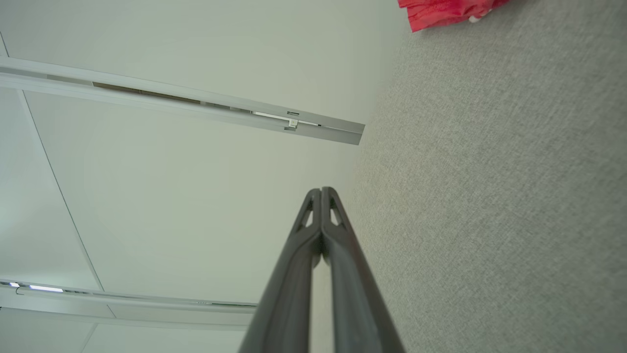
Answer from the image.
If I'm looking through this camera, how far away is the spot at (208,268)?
1.103 m or so.
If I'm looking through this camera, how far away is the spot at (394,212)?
0.268 m or so.
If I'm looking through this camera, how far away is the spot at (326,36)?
0.629 m or so.
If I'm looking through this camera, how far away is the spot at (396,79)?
0.327 m or so.
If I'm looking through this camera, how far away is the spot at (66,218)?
0.912 m or so.
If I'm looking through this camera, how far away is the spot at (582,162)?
0.115 m or so.
